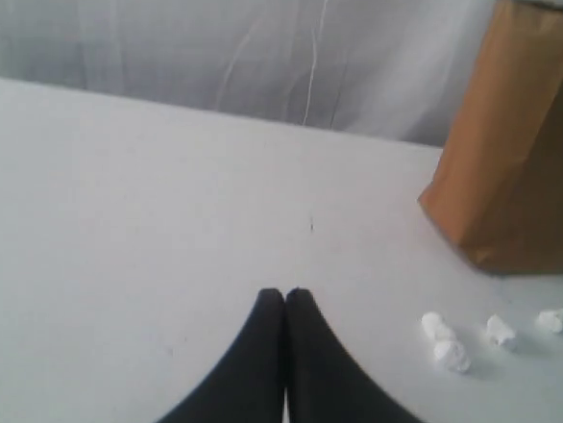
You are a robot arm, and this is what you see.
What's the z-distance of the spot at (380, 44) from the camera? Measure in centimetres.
~76.6 centimetres
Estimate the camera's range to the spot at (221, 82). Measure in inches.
~31.7 inches
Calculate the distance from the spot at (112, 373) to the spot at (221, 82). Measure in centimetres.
~57.0 centimetres
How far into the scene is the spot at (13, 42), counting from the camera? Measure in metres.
~0.779 metres
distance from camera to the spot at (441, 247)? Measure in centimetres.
~54.7 centimetres
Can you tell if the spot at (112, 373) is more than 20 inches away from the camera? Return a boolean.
False
